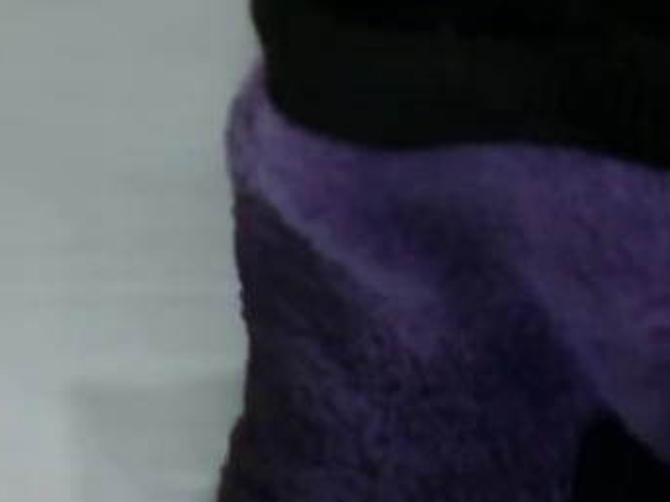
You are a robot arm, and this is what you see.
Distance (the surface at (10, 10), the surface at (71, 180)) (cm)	1.8
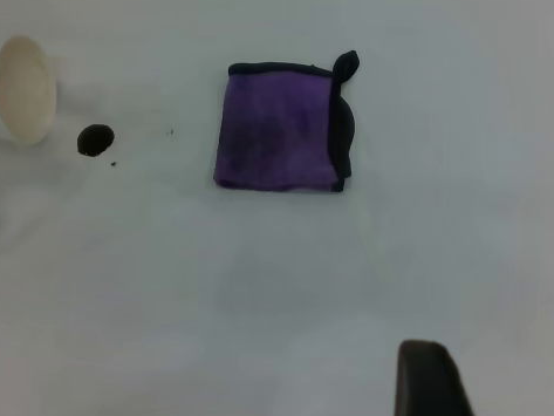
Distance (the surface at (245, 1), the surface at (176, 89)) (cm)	12.0
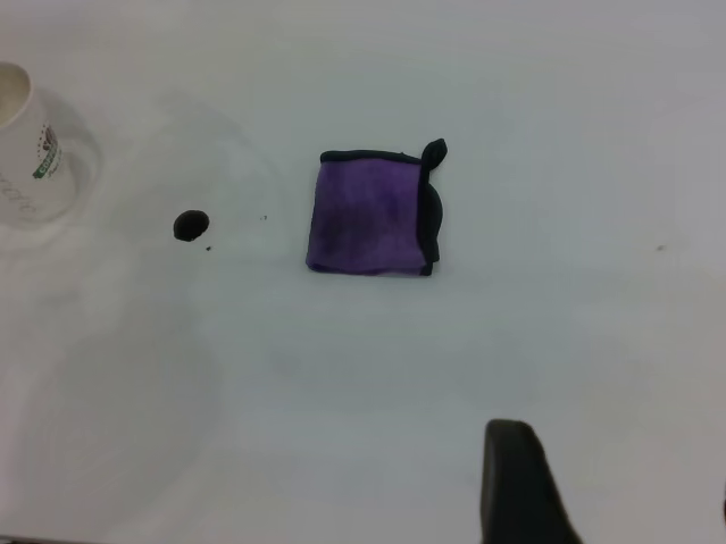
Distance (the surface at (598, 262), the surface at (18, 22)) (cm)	67.4
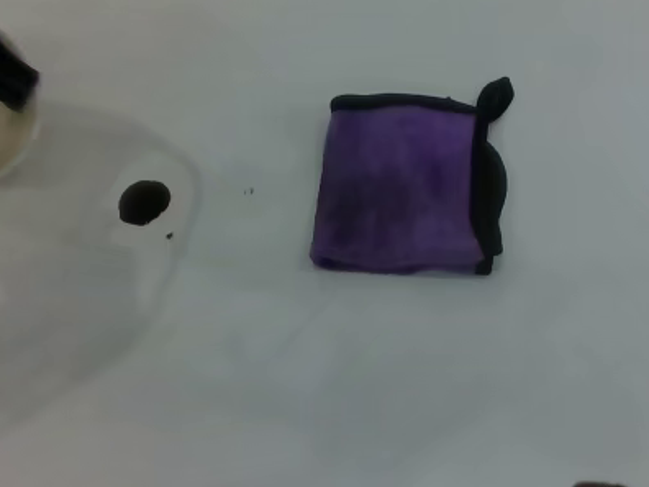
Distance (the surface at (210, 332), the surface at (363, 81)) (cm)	20.0
